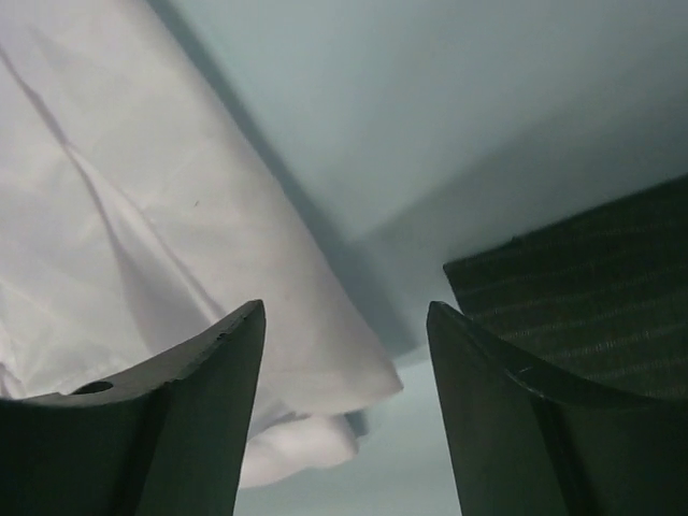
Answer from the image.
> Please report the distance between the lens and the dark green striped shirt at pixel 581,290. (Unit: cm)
15.2cm.
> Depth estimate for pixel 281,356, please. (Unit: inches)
8.0in.
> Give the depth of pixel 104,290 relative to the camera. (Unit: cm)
22.7cm.
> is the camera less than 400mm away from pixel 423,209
Yes.
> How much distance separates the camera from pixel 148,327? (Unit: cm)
23.1cm.
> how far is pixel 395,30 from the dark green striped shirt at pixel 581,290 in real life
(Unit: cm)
11.7cm.
